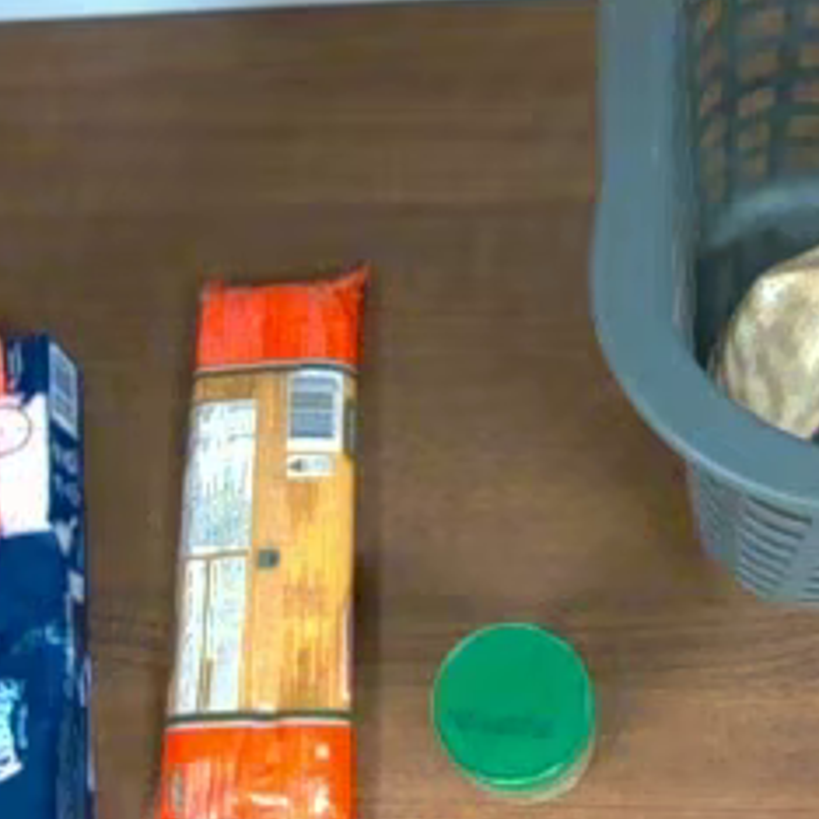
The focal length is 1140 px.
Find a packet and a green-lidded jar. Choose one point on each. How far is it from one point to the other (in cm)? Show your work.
Packet: at (257, 757), depth ≈ 51.3 cm
Green-lidded jar: at (512, 691), depth ≈ 46.1 cm
Offset across the image ≈ 12.3 cm
Depth offset = 51.3 - 46.1 = 5.2 cm
Straight-line distance = √(offset across the image² + depth offset²) = √(12.3² + 5.2²) = 13.4 cm
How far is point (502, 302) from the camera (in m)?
0.62
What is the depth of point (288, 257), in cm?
64.0
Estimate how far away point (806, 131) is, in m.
0.55
